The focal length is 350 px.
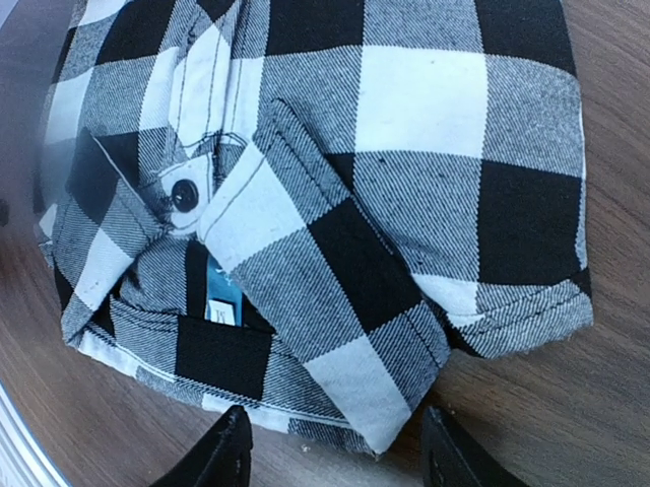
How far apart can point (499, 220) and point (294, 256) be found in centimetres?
6.2

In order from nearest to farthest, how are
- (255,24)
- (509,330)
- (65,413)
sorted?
(509,330), (255,24), (65,413)

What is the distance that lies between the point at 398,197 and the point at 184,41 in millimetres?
105

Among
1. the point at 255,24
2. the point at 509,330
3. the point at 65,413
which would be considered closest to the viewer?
the point at 509,330

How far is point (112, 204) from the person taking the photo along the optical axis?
116 mm

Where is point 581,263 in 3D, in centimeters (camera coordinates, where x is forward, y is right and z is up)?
(8.9, 8.0, -0.7)

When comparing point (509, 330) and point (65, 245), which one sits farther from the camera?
point (65, 245)

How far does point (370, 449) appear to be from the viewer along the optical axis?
99 mm

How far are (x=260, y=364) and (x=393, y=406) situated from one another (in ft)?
0.160

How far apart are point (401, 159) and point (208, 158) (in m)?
0.067

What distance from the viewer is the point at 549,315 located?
3.38 inches

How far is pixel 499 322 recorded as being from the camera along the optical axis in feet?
0.296

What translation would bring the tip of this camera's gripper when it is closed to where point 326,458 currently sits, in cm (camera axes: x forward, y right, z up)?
(2.2, -0.3, -2.8)

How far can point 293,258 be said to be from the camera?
10.5 centimetres

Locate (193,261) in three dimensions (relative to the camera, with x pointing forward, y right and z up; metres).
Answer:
(0.122, -0.051, -0.007)

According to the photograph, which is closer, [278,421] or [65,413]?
[278,421]

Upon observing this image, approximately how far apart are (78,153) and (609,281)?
0.221 m

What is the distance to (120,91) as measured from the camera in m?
0.117

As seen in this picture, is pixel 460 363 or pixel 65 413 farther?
pixel 65 413

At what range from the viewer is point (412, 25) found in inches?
3.73

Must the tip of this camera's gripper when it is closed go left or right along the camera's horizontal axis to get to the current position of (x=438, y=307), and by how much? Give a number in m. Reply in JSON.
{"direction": "right", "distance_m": 0.031}

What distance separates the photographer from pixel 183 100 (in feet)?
0.381

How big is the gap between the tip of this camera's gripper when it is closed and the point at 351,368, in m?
0.018

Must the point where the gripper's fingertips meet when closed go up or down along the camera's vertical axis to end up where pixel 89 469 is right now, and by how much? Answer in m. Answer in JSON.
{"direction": "down", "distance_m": 0.085}

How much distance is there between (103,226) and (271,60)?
0.092m

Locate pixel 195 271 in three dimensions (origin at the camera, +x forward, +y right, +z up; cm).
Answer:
(12.2, -5.0, -1.1)

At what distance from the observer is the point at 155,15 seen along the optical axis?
0.116 metres
